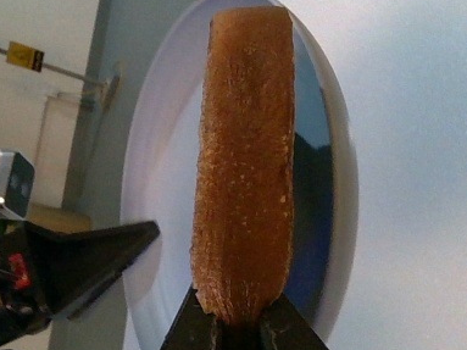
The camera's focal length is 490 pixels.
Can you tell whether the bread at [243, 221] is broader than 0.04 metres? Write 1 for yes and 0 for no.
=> 0
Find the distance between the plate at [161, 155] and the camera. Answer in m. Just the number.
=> 0.294
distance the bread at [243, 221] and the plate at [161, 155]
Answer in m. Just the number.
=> 0.211
